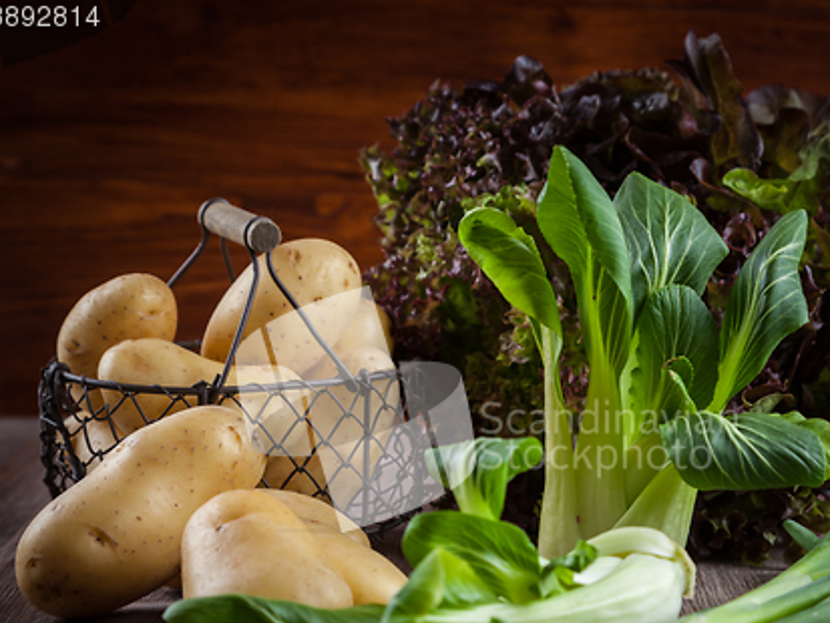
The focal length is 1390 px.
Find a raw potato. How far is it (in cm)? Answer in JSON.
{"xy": [133, 513], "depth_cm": 55.3}
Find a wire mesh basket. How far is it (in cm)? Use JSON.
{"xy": [284, 417], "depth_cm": 61.5}
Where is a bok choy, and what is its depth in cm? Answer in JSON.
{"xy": [439, 611], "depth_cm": 48.7}
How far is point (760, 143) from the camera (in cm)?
68.1
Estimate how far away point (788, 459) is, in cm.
52.8
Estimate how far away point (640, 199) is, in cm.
60.1
